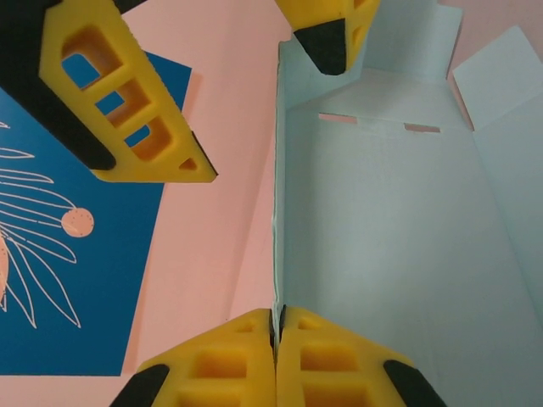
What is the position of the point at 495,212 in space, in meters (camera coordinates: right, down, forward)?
(0.115, 0.005, 0.169)

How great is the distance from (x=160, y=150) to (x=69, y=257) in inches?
15.41

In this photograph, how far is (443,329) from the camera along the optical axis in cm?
13.8

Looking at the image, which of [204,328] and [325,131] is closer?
[325,131]

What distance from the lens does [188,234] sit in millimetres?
452

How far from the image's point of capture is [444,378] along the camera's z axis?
130mm

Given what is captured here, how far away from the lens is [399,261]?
0.15 m

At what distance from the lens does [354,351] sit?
0.224 ft

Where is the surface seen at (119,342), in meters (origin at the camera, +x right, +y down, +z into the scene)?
(-0.198, 0.181, 0.429)

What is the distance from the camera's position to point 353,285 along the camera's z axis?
0.14 meters

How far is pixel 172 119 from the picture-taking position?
3.26 inches

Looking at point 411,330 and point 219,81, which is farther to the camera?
point 219,81

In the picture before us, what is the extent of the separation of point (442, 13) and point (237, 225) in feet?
1.14

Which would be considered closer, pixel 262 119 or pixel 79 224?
pixel 79 224

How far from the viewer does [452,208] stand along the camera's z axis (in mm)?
170

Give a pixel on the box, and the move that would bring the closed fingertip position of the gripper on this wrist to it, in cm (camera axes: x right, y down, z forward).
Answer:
(381, 245), offset (4.9, -1.5, 6.2)

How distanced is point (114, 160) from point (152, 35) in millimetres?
412

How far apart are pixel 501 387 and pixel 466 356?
0.02m
